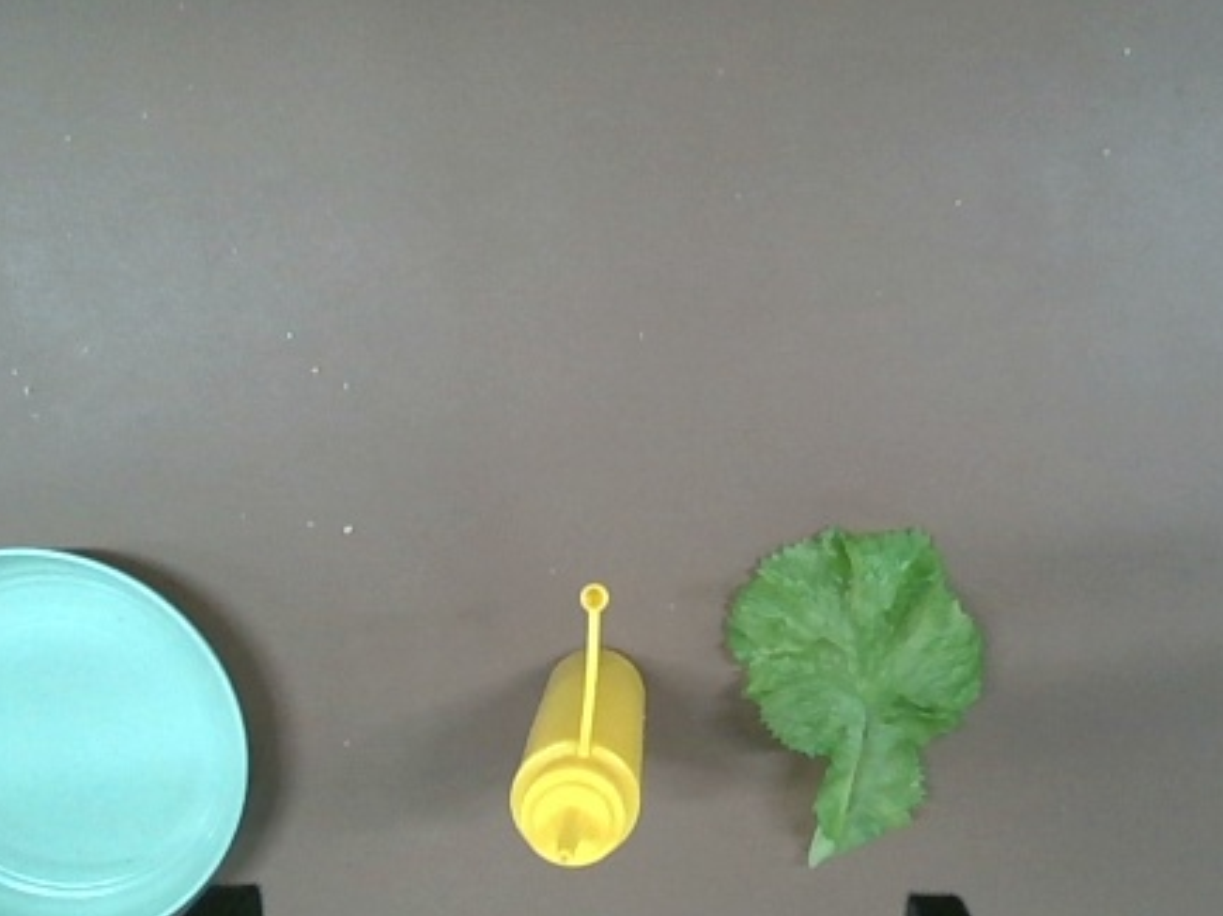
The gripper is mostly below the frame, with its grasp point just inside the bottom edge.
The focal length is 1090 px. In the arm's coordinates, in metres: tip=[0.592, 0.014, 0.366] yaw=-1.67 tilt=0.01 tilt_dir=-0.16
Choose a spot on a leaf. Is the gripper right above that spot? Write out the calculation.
Leaf: pixel (849, 632)
Spot straight below the gripper: (636, 563)
Gap right in the picture ~ 0.102 m
Gap up in the picture ~ -0.034 m
Picture right, in the arm's axes = (cos(yaw), sin(yaw)) = (cos(-1.67), sin(-1.67)) = (-0.099, -0.995)
Picture up, in the arm's axes = (-sin(yaw), cos(yaw)) = (0.995, -0.099)
Move = gap right * picture right + gap up * picture up = 0.102 * (-0.099, -0.995) + (-0.034) * (0.995, -0.099) = (-0.044, -0.098) m
New position = tip + move = (0.592, 0.014) + (-0.044, -0.098) = (0.548, -0.084) m
Length of the move = sqrt((-0.044)**2 + (-0.098)**2) = 0.107 m
Lined up (within 0.02 m)? 0.107 >= 0.02, so no
